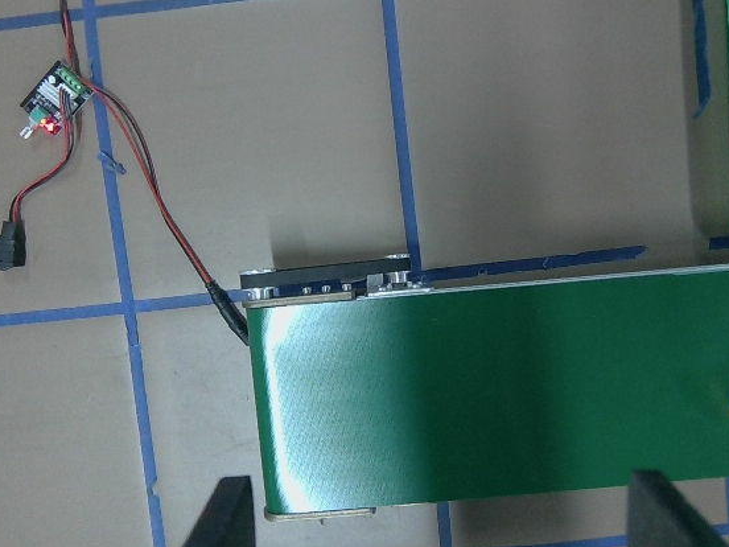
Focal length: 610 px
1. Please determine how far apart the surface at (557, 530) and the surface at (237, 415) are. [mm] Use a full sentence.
In the real scene, the surface at (557, 530) and the surface at (237, 415) are separated by 285 millimeters, point to point.
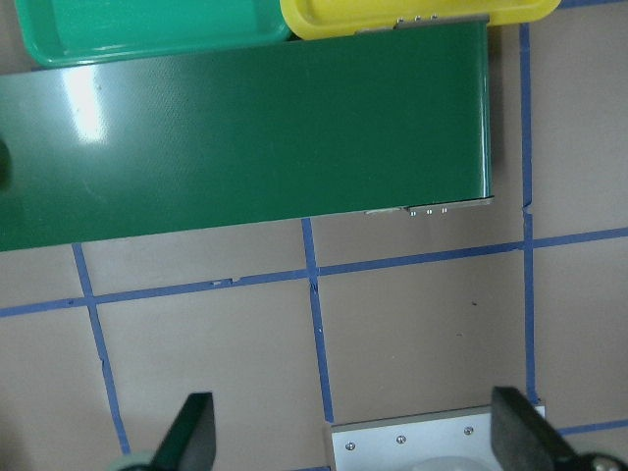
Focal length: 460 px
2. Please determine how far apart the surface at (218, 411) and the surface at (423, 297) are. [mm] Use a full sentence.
In the real scene, the surface at (218, 411) and the surface at (423, 297) are separated by 272 millimeters, point to point.
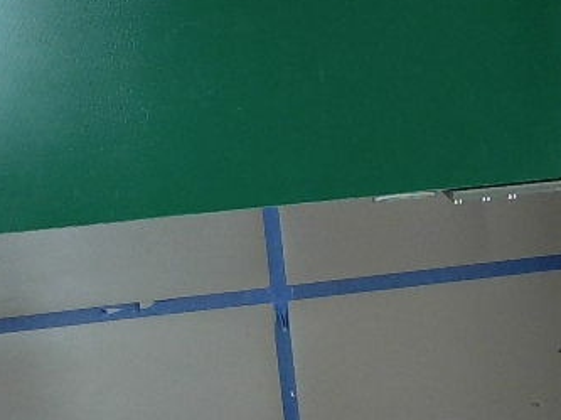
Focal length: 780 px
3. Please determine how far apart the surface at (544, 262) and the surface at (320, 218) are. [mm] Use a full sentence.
In the real scene, the surface at (544, 262) and the surface at (320, 218) are separated by 143 millimeters, point to point.
